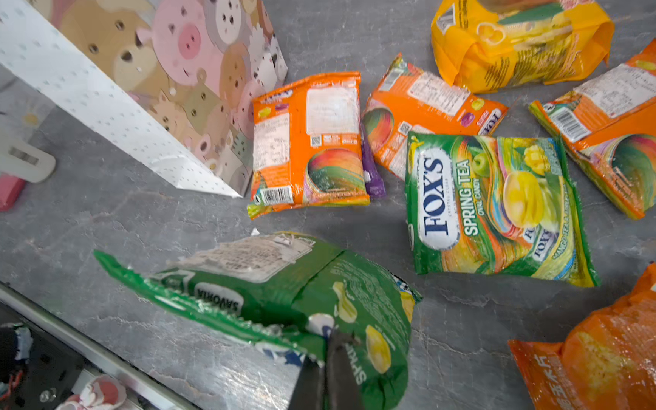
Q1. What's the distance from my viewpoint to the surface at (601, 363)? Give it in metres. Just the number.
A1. 0.183

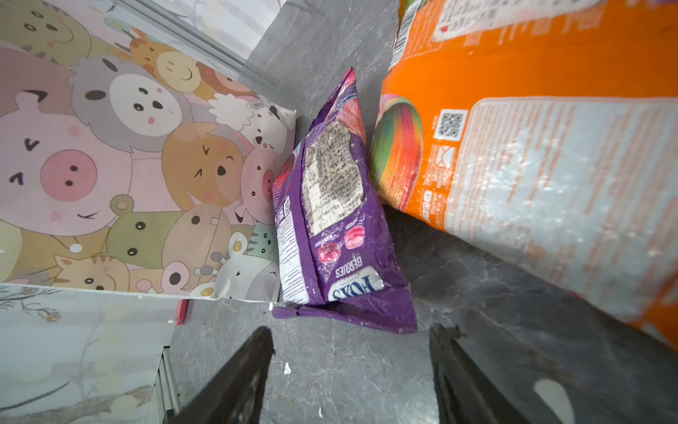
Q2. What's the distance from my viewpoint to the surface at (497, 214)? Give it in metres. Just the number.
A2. 0.087

